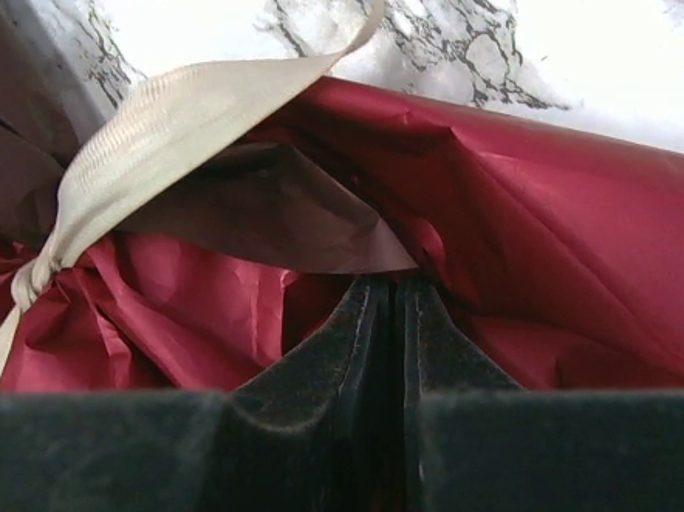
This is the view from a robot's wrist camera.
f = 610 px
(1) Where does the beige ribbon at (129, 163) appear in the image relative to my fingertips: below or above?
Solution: above
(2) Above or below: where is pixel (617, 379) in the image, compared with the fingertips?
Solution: below
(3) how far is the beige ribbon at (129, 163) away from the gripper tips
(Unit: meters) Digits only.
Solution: 0.067
